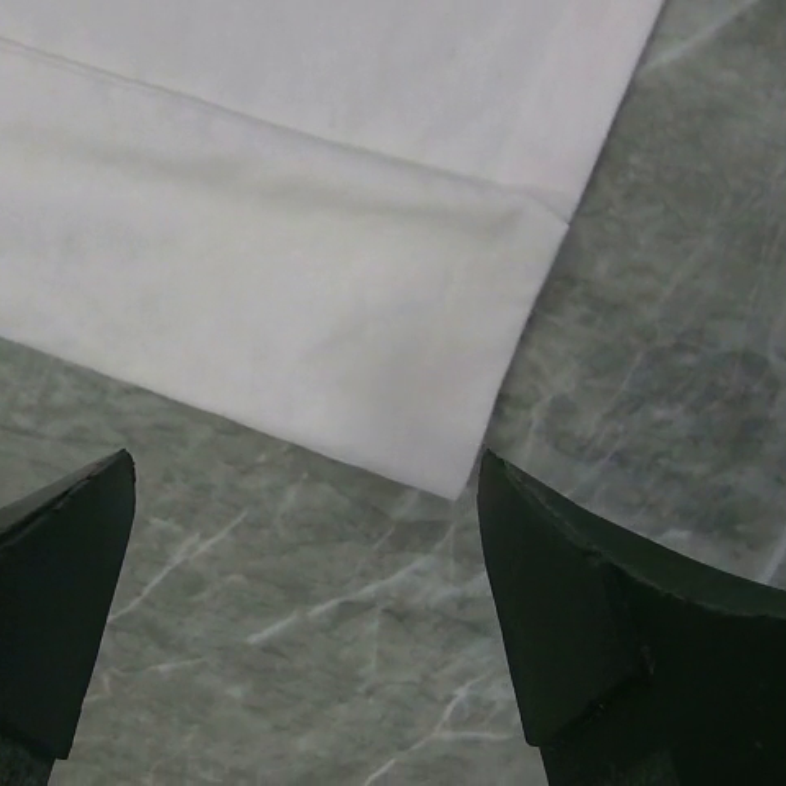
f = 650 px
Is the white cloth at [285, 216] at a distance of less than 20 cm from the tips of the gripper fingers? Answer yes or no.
Yes
